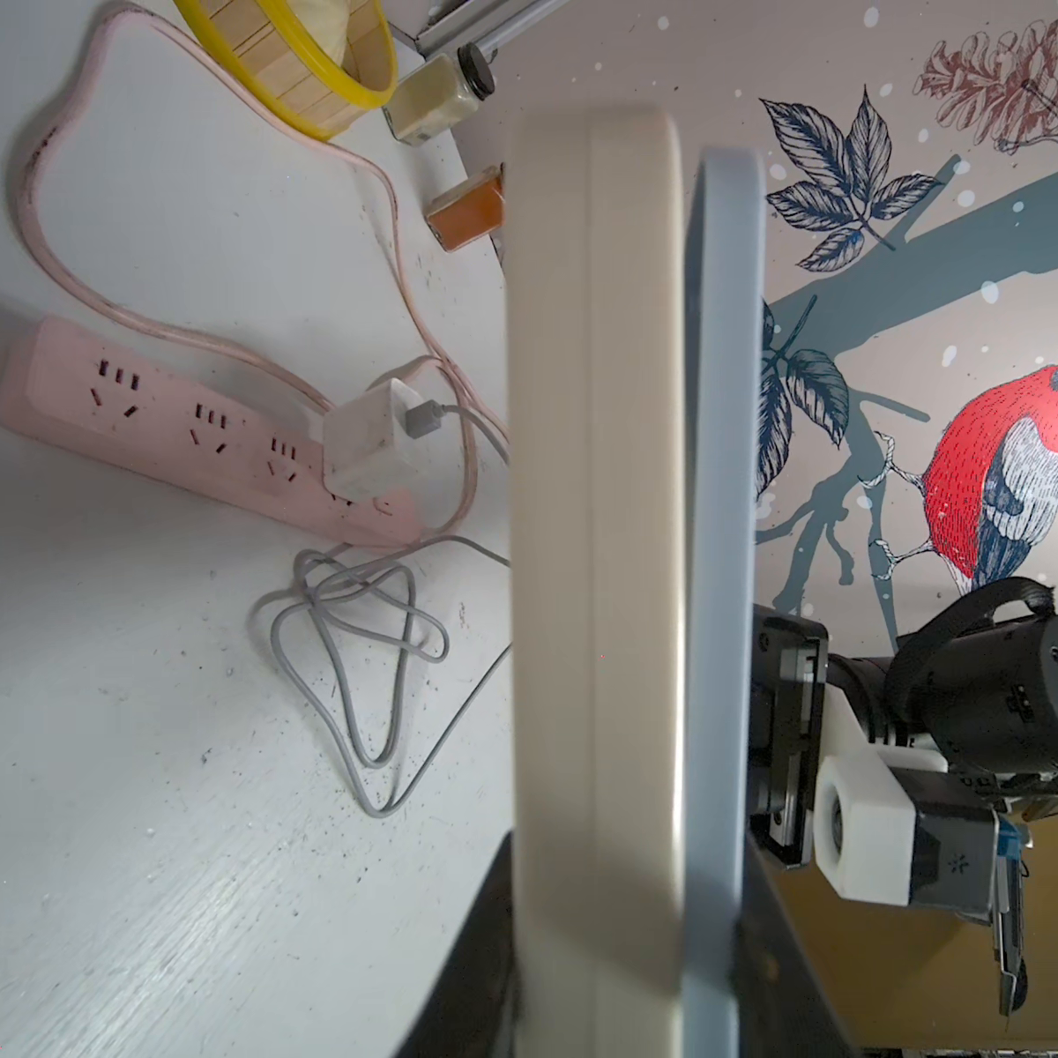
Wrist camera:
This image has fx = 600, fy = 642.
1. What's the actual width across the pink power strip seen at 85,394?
4.9cm
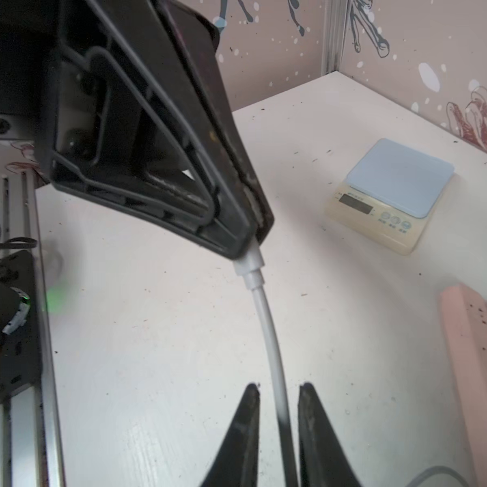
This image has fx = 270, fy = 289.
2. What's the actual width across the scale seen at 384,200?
12.6cm
